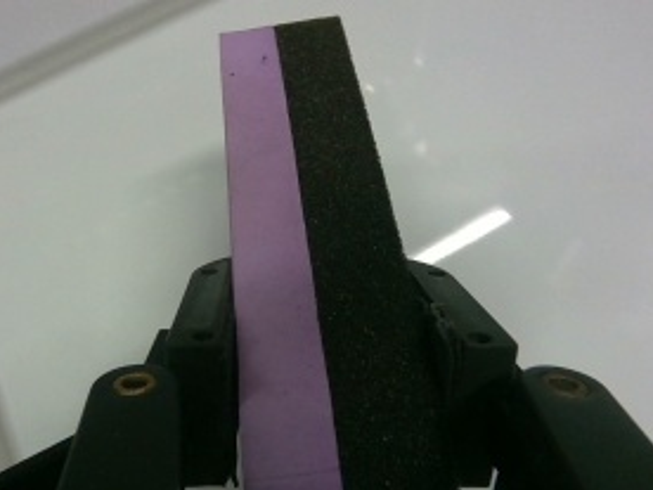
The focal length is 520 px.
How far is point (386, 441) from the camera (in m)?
0.076
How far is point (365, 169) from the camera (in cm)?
9.8
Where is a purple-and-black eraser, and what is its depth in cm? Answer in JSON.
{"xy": [348, 476], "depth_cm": 7.4}
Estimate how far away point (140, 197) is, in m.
0.167
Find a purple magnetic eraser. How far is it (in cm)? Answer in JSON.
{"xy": [292, 479], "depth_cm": 7.4}
